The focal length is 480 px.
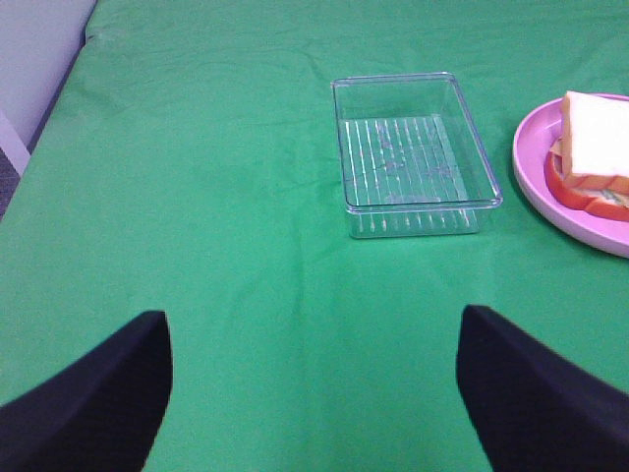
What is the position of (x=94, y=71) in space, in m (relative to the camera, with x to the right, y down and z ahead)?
(-0.283, -0.186, 0.635)

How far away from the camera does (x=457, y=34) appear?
67.3cm

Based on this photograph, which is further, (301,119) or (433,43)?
(433,43)

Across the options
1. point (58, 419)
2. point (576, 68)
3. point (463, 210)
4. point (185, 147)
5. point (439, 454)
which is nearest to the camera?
point (58, 419)

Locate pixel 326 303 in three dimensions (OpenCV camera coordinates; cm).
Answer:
(1.2, 7.4, 40.4)

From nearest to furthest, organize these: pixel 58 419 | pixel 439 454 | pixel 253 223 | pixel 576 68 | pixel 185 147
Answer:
pixel 58 419
pixel 439 454
pixel 253 223
pixel 185 147
pixel 576 68

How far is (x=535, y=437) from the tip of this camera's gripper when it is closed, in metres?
0.053

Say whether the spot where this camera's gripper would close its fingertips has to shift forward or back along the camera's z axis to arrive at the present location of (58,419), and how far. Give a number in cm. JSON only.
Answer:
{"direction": "back", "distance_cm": 4.8}

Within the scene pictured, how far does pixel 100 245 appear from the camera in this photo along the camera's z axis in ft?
1.476

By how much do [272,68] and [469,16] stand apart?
30.2 cm

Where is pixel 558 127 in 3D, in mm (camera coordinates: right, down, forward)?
(263, -93, 522)

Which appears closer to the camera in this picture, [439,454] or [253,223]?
[439,454]

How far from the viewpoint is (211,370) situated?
1.215 ft

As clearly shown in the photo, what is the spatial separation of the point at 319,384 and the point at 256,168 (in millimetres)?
239

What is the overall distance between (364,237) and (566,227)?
17.6 centimetres

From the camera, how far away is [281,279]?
42.0 centimetres

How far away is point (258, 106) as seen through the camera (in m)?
0.579

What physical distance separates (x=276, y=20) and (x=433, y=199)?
397 millimetres

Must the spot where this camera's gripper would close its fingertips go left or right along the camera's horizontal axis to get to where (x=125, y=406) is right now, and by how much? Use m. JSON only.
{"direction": "left", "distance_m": 0.036}

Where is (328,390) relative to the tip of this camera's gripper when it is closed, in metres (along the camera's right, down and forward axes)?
(0.012, 0.098, 0.237)

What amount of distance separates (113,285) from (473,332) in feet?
1.232

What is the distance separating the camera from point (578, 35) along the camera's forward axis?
0.662 metres

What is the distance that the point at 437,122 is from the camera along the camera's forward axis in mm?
550

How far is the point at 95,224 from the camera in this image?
0.466m

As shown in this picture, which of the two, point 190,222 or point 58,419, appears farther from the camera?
point 190,222

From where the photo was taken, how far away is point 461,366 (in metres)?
0.119

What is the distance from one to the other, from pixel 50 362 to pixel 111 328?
4.8 centimetres
